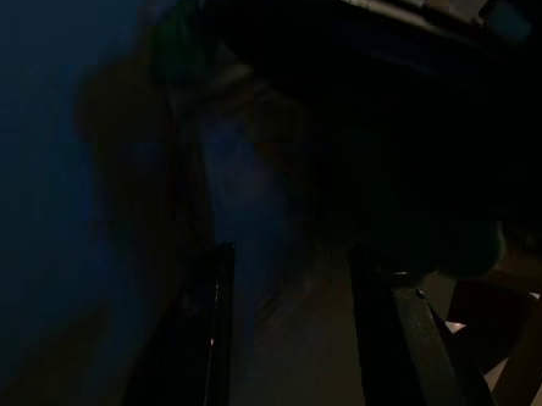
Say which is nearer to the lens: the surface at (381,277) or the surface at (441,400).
surface at (441,400)
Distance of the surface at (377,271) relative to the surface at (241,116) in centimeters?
5.0
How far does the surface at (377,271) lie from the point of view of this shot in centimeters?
9.6
